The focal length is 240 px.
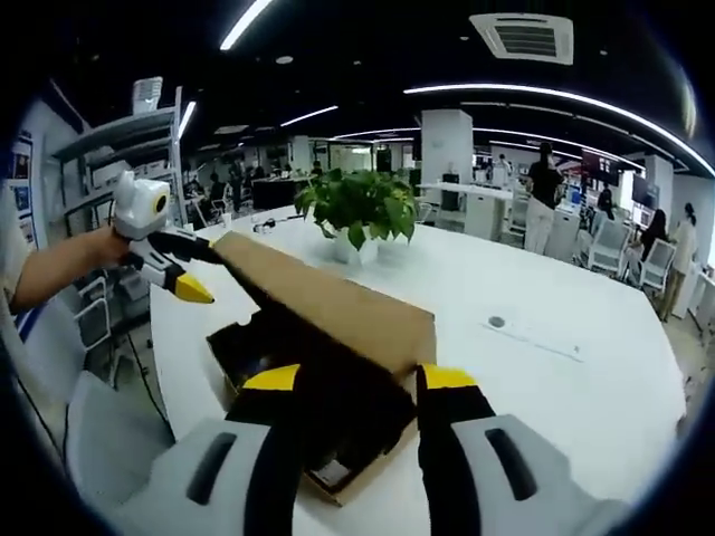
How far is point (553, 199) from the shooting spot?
1.807 metres

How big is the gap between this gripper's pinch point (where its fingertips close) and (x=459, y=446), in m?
0.083

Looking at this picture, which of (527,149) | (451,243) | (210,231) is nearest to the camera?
(451,243)

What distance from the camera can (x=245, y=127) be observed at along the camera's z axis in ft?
16.449

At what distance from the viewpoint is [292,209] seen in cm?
166.6

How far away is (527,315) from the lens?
1.466 feet

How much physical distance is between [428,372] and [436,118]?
6069 millimetres

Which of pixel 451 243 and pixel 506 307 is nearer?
pixel 506 307

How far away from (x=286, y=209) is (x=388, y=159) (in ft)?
15.937

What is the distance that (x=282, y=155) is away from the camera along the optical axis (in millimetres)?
5956

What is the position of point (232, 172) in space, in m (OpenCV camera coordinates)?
(-3.424, -2.497, 5.428)

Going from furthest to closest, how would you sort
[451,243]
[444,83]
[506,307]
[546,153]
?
[444,83], [546,153], [451,243], [506,307]

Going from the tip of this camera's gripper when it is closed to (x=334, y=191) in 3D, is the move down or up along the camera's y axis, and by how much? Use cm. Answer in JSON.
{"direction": "up", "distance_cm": 24.2}

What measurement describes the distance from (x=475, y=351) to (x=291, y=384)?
39.4cm

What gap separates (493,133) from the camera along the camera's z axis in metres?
4.906

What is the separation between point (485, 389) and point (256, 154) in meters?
6.953

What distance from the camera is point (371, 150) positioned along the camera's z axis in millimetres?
5831

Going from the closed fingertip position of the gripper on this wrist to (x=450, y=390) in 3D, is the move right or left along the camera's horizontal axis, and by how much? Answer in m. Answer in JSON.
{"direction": "right", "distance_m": 0.026}

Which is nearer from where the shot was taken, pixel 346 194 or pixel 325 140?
pixel 346 194

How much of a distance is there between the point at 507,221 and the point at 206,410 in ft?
11.584

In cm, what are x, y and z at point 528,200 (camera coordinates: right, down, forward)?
(197.1, -73.7, 213.5)

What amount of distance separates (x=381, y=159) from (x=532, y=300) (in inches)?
233.65

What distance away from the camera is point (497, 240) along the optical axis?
115.65 inches

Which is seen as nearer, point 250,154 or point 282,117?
point 282,117

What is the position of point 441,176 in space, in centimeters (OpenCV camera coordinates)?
(197.0, -206.3, 507.4)

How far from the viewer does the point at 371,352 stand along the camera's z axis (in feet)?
0.360

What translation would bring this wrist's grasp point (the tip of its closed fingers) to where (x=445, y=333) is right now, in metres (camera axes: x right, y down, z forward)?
(0.161, 0.083, 0.305)
